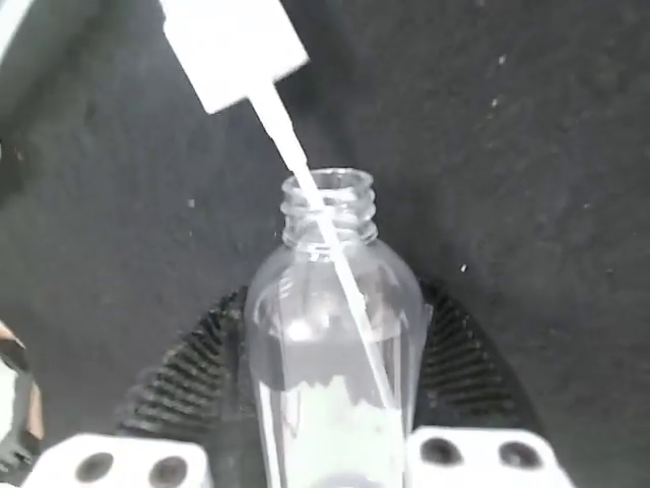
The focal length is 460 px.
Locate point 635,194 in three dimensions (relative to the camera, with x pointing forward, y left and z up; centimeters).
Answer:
(10.4, -7.1, 1.0)

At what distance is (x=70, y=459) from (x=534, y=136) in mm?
109

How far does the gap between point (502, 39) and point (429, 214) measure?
4.1cm

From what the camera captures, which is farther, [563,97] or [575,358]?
[575,358]

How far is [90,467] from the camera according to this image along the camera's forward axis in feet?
0.247

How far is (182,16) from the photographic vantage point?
0.101 m

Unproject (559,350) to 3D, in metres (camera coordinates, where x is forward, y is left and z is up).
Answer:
(0.127, -0.066, -0.031)

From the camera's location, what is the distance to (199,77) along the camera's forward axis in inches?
4.24

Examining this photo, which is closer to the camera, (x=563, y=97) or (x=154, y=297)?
(x=563, y=97)

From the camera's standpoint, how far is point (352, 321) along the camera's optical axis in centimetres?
10.6

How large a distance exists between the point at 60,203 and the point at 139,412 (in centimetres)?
7.6

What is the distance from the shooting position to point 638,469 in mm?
142

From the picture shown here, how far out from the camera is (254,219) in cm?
12.5

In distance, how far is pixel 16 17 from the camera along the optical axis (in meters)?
0.107

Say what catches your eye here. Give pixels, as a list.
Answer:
- clear bottle (331, 367)

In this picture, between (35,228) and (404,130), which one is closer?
(404,130)

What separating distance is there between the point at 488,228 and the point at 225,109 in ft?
0.230

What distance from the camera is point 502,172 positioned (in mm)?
107
